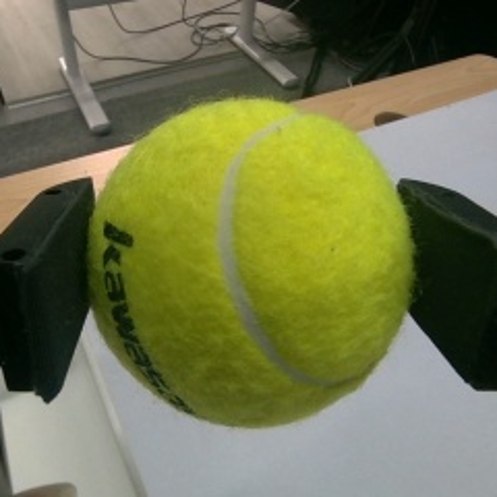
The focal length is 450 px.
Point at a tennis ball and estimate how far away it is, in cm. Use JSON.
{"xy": [249, 266], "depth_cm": 7.5}
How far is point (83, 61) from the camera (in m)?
1.82
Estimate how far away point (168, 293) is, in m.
0.08
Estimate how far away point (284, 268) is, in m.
0.07
